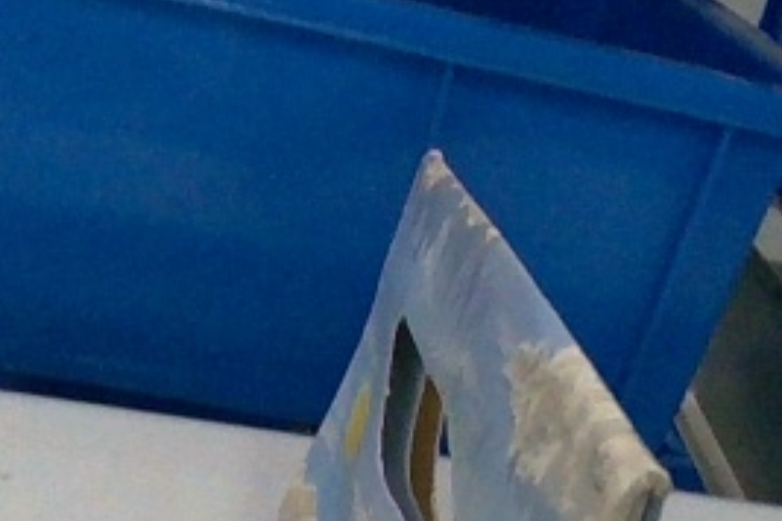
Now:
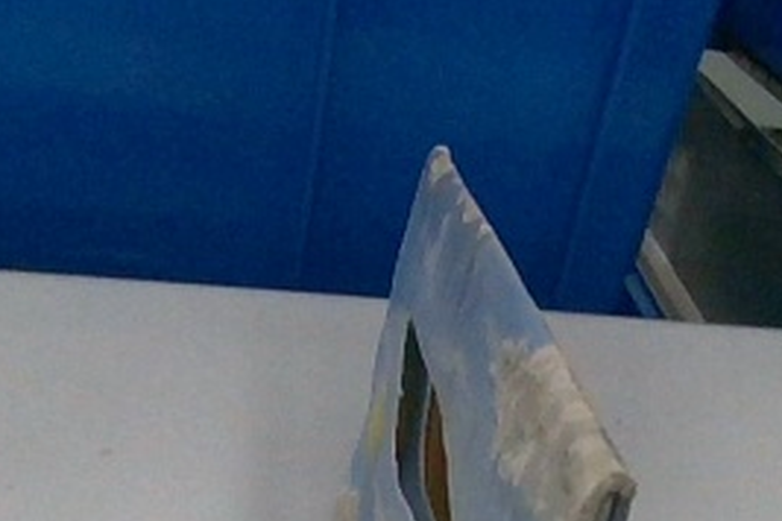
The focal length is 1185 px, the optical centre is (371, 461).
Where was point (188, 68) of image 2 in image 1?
[283, 225]
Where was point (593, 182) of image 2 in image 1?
[643, 352]
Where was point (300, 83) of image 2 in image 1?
[384, 245]
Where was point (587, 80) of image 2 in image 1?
[647, 262]
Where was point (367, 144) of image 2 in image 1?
hidden
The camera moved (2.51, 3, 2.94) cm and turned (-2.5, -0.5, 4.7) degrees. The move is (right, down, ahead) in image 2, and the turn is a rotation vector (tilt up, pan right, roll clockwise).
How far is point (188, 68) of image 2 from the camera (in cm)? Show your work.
In image 1: (283, 225)
Lens distortion: small
With the camera's turn undone = (283, 225) rotated by (2.5, 0.5, -4.7) degrees = (271, 179)
Disparity in y = 179 - 68 = 111 px
Pixels from centre = 179 - 461 = -282 px
Depth = (focal length * move down - pixels from centre * move ahead) / disparity = (1185 * 3 - (-282) * 2.94) / 111 = (3555 - (-829.08)) / 111 = 4384.08 / 111 = 39.5 cm
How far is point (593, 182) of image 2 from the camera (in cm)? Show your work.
In image 1: (643, 352)
Lens distortion: small
With the camera's turn undone = (643, 352) rotated by (2.5, 0.5, -4.7) degrees = (643, 277)
Disparity in y = 277 - 182 = 95 px
Pixels from centre = 277 - 461 = -184 px
Depth = (focal length * move down - pixels from centre * move ahead) / disparity = (1185 * 3 - (-184) * 2.94) / 95 = (3555 - (-540.96)) / 95 = 4095.96 / 95 = 43.1 cm
